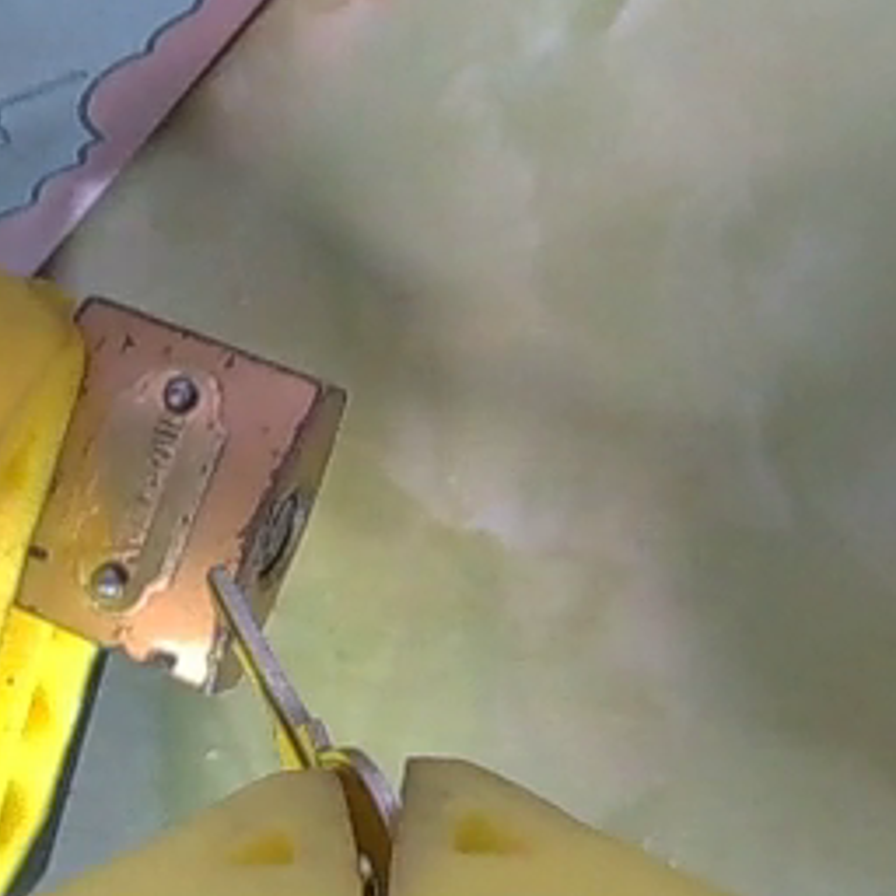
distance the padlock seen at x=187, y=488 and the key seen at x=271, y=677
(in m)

0.019m

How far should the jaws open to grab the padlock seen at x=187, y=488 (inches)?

0.9in

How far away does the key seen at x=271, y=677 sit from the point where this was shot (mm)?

113mm

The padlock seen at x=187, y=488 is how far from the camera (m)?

0.122m

